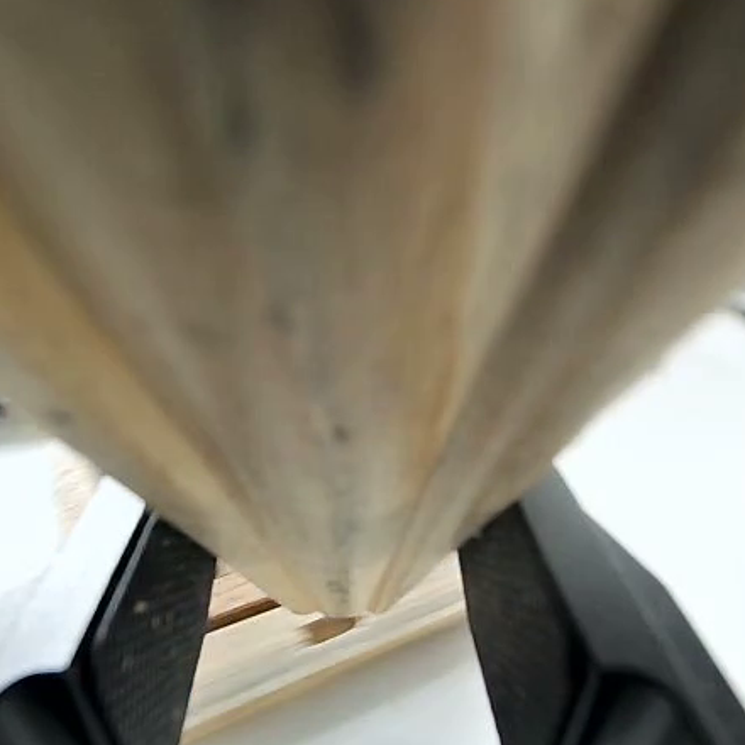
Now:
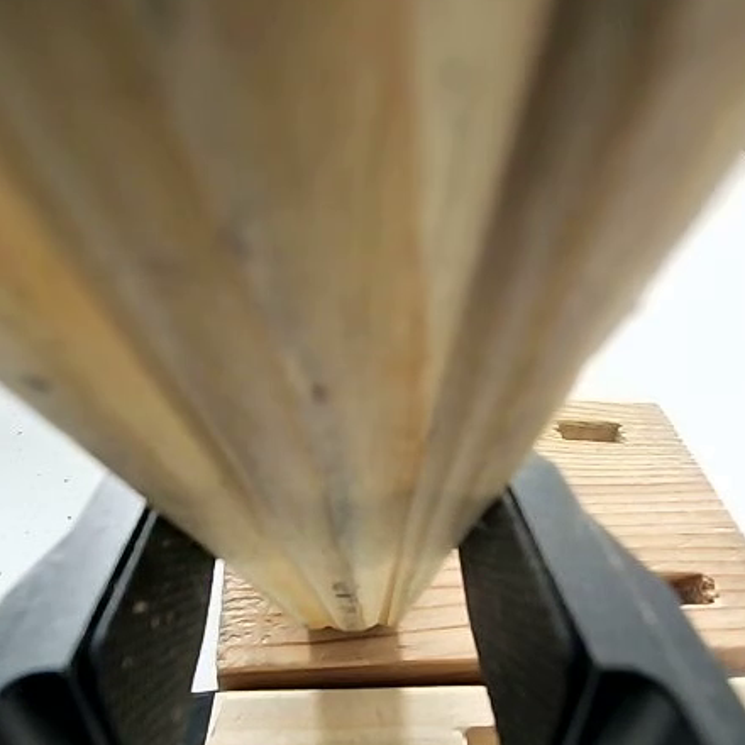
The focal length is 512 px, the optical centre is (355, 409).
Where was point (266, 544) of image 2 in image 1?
on the gripper
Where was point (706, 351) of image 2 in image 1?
hidden
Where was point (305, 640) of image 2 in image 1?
hidden
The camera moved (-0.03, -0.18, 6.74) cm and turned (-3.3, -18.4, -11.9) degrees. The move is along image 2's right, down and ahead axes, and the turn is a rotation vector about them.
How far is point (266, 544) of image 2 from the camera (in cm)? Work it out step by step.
Same point in image 1: it moves with the camera, so can't triangulate
Estimated depth ~ 7.2 cm
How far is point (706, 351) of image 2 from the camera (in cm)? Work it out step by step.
Same point in image 1: hidden, so can't triangulate
Estimated depth ~ 31.7 cm
